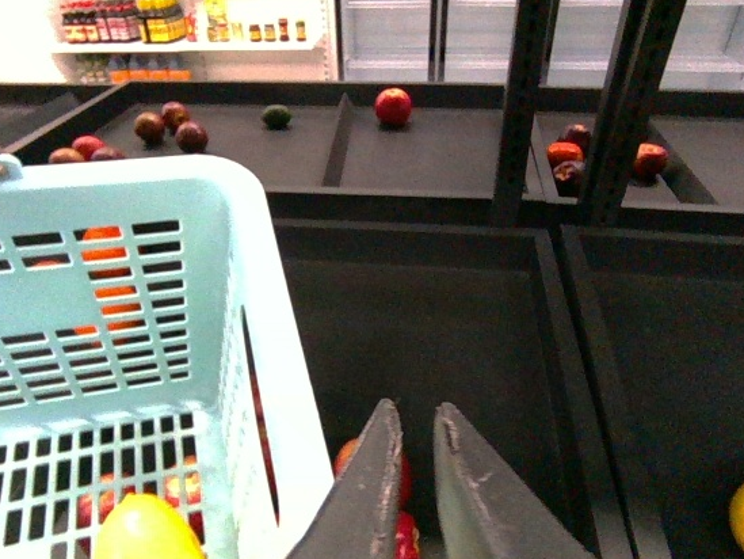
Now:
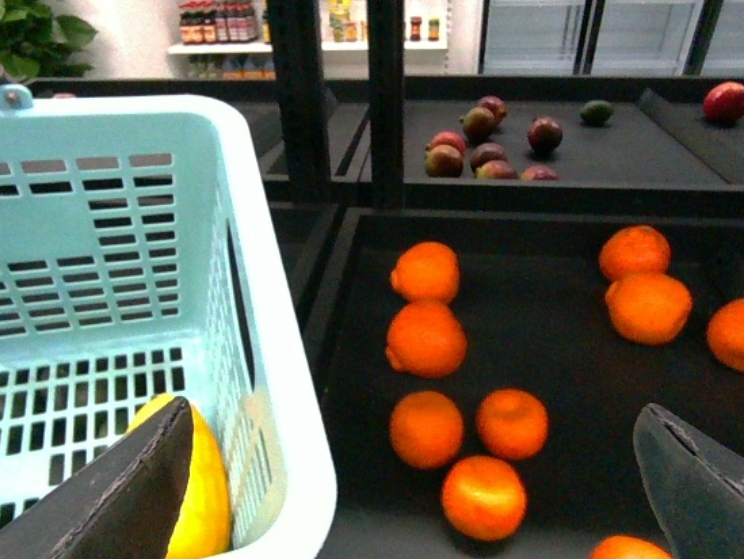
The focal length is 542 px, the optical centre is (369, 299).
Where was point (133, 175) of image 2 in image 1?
[137, 244]
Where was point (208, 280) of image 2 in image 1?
[220, 345]
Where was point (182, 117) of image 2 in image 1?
[190, 182]
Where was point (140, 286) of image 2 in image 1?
[147, 353]
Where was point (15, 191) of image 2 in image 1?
[7, 266]
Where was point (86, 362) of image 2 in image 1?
[90, 433]
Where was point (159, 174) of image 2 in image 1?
[165, 241]
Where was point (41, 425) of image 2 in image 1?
[41, 508]
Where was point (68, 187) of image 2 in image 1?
[66, 259]
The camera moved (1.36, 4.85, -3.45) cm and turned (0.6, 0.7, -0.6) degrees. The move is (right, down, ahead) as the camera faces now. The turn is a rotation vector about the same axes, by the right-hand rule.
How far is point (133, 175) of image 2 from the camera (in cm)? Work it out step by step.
Match in image 1: (137, 244)
Lens distortion: small
Without the rotation = (137, 244) rotated by (-0.6, -0.7, 0.6) degrees = (130, 247)
Parallax in y = 247 − 175 = 72 px
Pixels from centre = 247 − 299 = -52 px
Depth = (focal length × move down − pixels from centre × move ahead) / parallax = (542 × 4.85 − (-52) × (-3.45)) / 72 = (2628.7 − 179.4) / 72 = 2449.3 / 72 = 34.0 cm
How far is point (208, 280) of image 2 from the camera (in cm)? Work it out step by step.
Match in image 1: (220, 345)
Lens distortion: small
Without the rotation = (220, 345) rotated by (-0.6, -0.7, 0.6) degrees = (212, 349)
Parallax in y = 349 − 280 = 69 px
Pixels from centre = 349 − 299 = 50 px
Depth = (focal length × move down − pixels from centre × move ahead) / parallax = (542 × 4.85 − 50 × (-3.45)) / 69 = (2628.7 − (-172.5)) / 69 = 2801.2 / 69 = 40.6 cm
